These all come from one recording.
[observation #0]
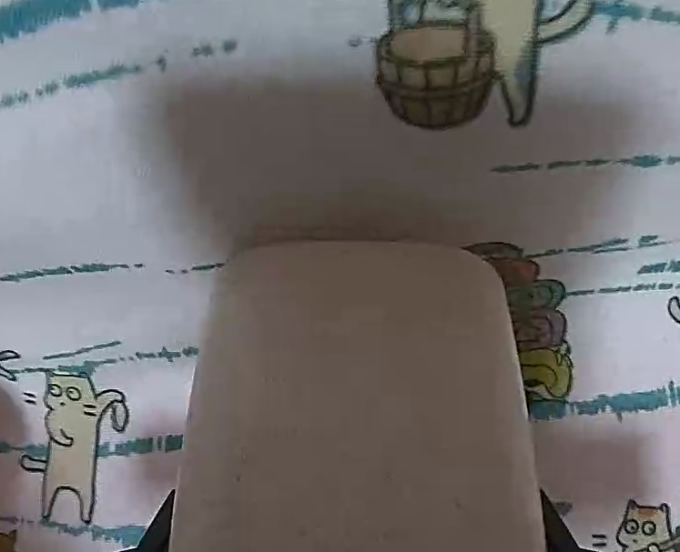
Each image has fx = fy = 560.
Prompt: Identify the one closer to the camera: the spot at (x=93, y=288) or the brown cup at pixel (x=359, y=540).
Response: The brown cup at pixel (x=359, y=540).

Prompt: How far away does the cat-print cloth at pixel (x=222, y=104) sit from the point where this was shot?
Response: Roughly 87 mm.

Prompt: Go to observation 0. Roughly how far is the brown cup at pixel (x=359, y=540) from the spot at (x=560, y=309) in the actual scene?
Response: Roughly 102 mm.

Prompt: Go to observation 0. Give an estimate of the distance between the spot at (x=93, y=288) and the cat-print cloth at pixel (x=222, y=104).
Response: Roughly 63 mm.

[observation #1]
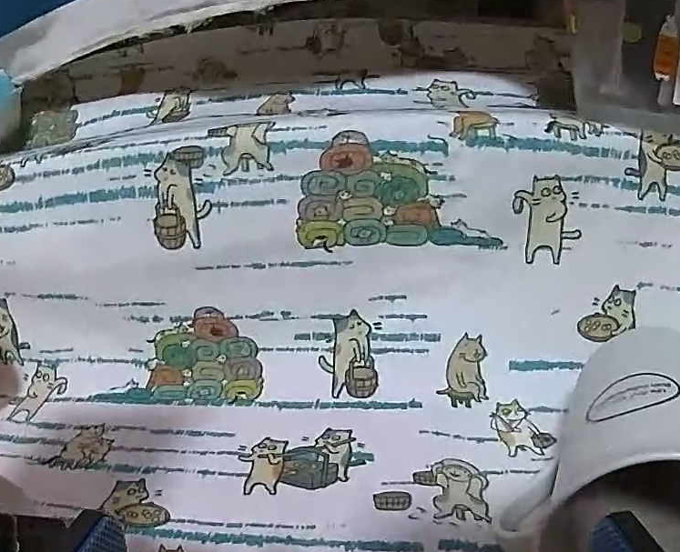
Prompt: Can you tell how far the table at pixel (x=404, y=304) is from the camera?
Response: Roughly 316 mm.

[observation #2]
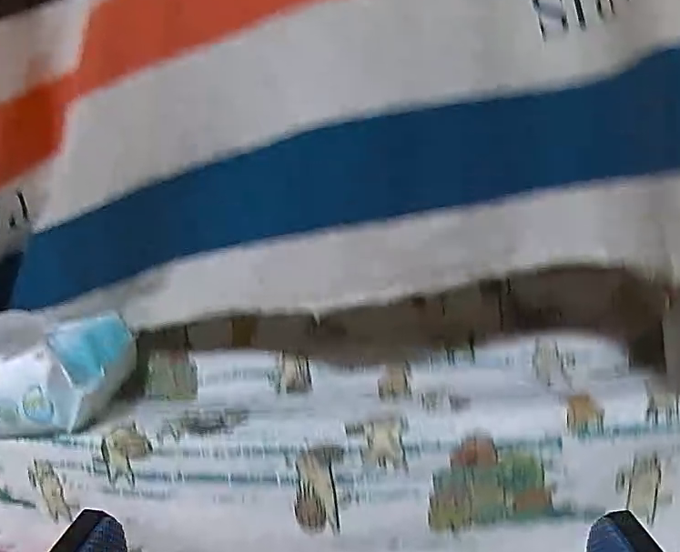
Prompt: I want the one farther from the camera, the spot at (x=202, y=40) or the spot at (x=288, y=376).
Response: The spot at (x=288, y=376).

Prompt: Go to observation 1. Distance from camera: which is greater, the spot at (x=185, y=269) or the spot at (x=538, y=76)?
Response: The spot at (x=538, y=76).

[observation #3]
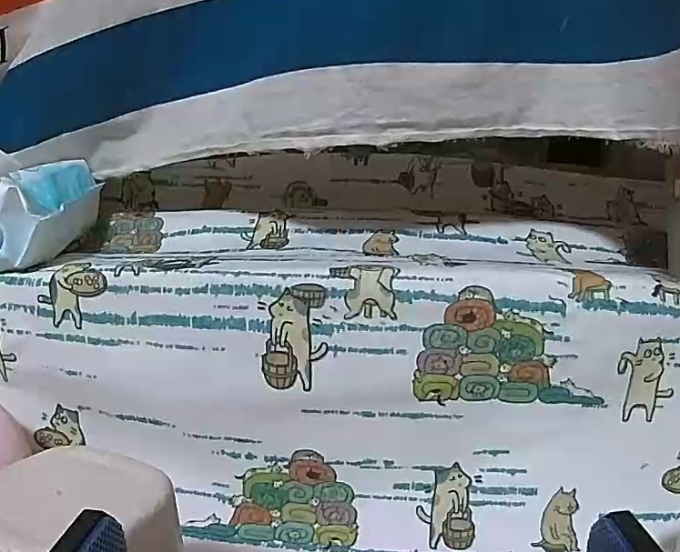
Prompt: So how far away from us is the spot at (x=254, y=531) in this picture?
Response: Roughly 298 mm.

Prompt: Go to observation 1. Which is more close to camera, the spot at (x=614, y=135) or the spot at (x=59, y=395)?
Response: The spot at (x=614, y=135).

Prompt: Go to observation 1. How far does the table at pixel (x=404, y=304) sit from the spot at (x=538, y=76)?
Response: Roughly 200 mm.

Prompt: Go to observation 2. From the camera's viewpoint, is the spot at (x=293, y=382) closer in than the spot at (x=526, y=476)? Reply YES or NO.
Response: NO.

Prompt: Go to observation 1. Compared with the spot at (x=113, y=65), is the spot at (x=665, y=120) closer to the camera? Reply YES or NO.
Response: YES.

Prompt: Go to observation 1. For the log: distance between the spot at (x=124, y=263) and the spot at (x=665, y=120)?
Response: Roughly 317 mm.

